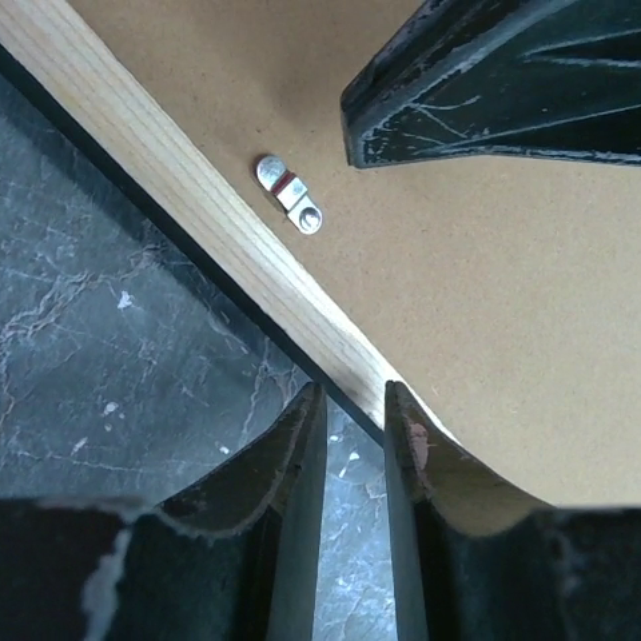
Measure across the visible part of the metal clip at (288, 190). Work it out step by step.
Real span ≈ 2.3 cm
Edge pixels: (261, 157), (318, 228)
Span in the image = √((318 - 261)² + (228 - 157)²) = 91 px
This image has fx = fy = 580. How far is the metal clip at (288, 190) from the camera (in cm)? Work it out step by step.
Distance = focal length · real span / span in the image = 580 · 2.3 / 91 = 14.7 cm
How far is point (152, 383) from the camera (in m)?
0.143
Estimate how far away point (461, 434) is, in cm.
19.0
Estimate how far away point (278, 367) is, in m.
0.162
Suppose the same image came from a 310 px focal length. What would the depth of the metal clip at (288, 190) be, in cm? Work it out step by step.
Distance = focal length · real span / span in the image = 310 · 2.3 / 91 = 7.8 cm
